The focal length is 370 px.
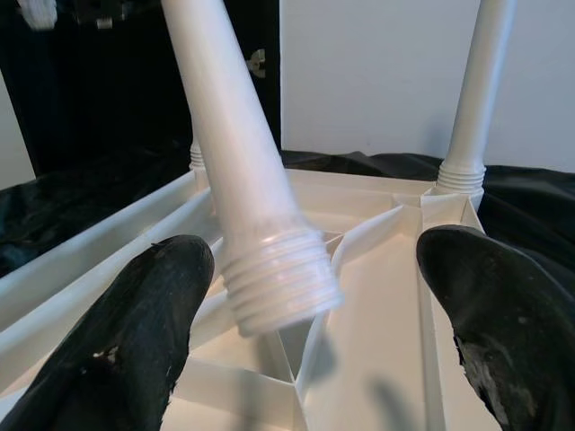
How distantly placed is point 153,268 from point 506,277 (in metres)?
0.07

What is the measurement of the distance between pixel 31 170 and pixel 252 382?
2.718ft

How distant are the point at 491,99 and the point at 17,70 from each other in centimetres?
93.6

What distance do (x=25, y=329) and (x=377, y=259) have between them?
283 mm

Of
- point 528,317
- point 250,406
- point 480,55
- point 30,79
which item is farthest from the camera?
point 30,79

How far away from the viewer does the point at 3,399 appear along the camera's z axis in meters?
0.20

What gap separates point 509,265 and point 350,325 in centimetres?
20.1

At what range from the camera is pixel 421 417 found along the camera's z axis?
0.602 feet

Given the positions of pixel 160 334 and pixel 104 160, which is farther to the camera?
pixel 104 160

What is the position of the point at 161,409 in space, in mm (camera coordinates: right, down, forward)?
(-25, 39, 72)

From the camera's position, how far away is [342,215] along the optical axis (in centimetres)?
41.8

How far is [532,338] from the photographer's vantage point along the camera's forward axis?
6.3 cm

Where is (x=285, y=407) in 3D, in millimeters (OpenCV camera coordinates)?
(-1, 103, 188)

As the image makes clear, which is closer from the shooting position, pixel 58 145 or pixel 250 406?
pixel 250 406

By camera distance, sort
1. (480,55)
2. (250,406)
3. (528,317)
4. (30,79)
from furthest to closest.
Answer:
(30,79) → (480,55) → (250,406) → (528,317)

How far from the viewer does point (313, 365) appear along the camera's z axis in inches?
8.76

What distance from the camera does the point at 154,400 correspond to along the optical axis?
0.07 metres

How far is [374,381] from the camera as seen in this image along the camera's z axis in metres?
0.21

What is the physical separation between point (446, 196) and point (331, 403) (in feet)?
0.81

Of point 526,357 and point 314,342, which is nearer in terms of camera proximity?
point 526,357

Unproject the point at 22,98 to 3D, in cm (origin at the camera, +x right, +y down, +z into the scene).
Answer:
(-59.7, -25.5, 81.0)

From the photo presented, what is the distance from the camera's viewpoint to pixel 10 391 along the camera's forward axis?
209 millimetres

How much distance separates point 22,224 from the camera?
1.550 feet
